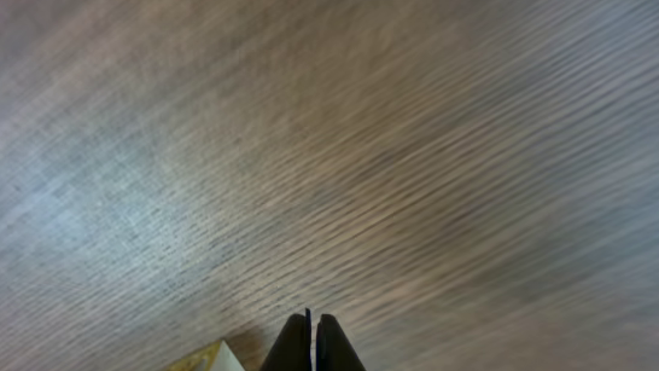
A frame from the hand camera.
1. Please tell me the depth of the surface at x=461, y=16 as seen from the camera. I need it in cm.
around 12.7cm
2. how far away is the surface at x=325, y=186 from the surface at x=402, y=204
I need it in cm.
around 2.8cm
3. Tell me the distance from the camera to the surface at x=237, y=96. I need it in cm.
around 13.4cm
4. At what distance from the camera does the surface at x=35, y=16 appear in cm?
around 13.0cm
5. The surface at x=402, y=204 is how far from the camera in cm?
around 14.0cm
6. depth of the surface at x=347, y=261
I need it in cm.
around 14.5cm
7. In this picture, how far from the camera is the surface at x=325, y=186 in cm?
around 13.9cm
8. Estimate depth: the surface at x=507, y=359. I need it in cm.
around 15.2cm
